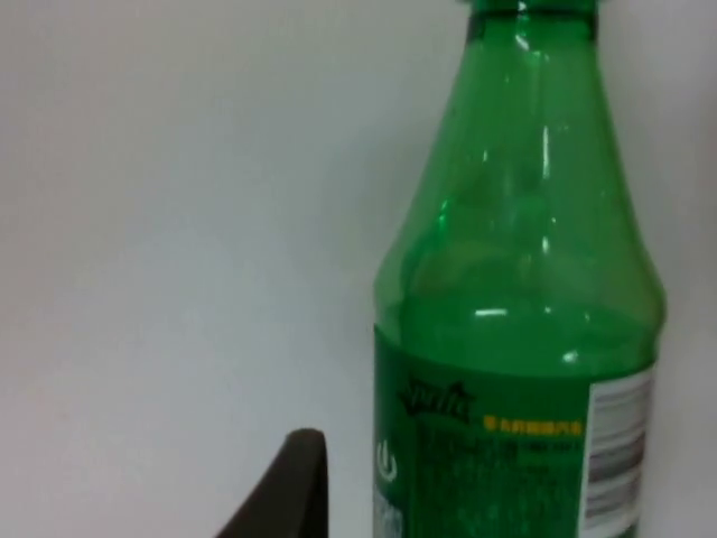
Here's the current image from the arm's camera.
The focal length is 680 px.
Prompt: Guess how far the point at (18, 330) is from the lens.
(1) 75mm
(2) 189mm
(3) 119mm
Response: 2

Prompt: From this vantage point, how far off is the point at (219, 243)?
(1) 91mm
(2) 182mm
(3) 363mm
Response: 2

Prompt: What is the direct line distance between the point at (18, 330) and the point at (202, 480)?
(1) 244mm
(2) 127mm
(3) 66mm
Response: 3

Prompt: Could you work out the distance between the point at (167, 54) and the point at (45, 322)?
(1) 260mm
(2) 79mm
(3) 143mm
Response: 2

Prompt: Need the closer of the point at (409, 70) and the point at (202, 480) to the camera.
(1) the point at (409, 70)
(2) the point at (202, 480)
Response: 1

